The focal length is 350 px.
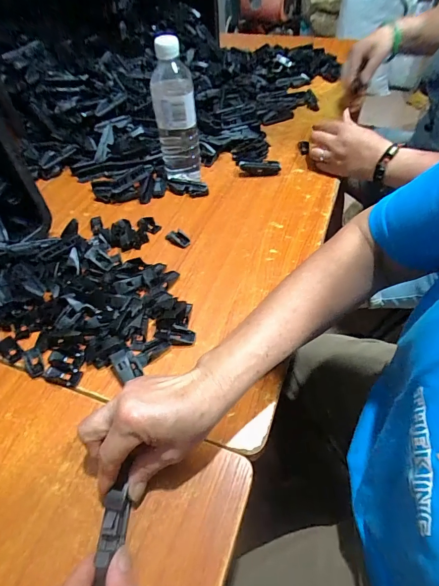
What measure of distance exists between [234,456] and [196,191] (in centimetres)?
42.6

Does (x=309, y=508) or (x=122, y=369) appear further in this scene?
(x=309, y=508)

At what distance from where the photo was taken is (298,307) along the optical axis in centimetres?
33.0

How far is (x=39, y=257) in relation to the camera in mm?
492

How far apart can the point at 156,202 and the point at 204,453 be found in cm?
41.2

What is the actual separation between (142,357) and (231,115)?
569 millimetres

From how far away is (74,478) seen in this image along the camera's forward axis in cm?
33.3

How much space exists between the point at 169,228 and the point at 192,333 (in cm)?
20.5

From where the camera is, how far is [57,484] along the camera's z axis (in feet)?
1.08

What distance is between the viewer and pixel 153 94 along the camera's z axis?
0.50 meters

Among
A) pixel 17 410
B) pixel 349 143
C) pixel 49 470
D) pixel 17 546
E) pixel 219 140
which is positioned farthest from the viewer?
pixel 219 140

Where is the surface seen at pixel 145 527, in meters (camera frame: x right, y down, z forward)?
(-0.064, 0.204, 0.305)

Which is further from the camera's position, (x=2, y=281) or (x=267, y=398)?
(x=2, y=281)

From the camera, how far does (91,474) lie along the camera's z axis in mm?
334

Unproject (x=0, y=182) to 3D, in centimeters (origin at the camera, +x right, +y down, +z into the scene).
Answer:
(-30.4, -15.3, 48.6)

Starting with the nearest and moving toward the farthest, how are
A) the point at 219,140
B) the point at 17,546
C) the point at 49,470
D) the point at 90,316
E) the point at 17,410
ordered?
the point at 17,546 < the point at 49,470 < the point at 17,410 < the point at 90,316 < the point at 219,140

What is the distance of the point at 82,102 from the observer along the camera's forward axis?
2.270ft

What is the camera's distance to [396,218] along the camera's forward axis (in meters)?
0.31

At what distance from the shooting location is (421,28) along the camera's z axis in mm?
760

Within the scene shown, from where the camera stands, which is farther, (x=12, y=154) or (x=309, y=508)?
(x=309, y=508)

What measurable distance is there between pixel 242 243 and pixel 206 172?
0.628 feet

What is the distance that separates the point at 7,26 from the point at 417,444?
1055 millimetres

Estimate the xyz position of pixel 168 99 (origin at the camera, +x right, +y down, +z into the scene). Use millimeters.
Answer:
(-75, -282, 512)
